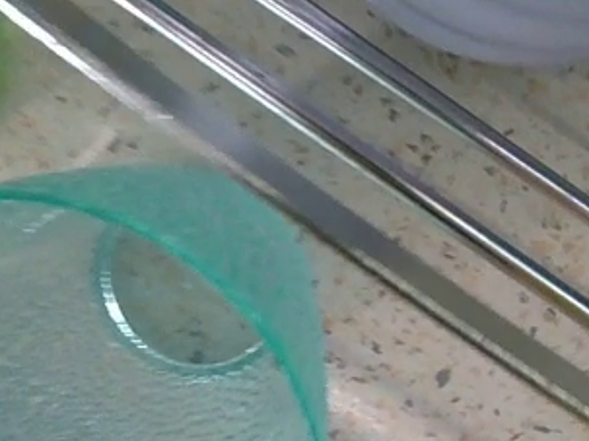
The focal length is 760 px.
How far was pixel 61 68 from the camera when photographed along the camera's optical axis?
18.5 centimetres

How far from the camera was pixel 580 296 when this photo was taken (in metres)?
0.18

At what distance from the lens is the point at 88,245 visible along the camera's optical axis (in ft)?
0.61

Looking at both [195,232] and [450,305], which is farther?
[450,305]

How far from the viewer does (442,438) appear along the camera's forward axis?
0.637ft

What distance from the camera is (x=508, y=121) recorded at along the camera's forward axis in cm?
17.6

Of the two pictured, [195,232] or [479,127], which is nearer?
[195,232]

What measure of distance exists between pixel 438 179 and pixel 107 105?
8.2cm

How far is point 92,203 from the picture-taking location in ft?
0.30

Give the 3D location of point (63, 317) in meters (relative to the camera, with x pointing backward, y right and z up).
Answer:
(-0.175, -0.053, -0.022)

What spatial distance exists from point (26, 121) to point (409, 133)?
94mm

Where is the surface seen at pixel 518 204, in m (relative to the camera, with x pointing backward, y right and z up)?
(-0.180, 0.053, 0.004)

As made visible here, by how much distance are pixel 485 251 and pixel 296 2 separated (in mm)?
74

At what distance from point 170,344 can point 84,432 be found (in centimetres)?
4.1

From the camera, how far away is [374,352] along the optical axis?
19.1 cm

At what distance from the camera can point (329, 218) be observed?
0.608ft

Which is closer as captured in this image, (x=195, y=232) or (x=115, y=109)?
(x=195, y=232)

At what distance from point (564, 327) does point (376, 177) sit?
5.9 cm

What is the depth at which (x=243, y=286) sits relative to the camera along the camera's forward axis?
0.10m

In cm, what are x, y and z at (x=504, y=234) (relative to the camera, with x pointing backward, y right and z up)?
(-18.2, 5.0, -0.3)
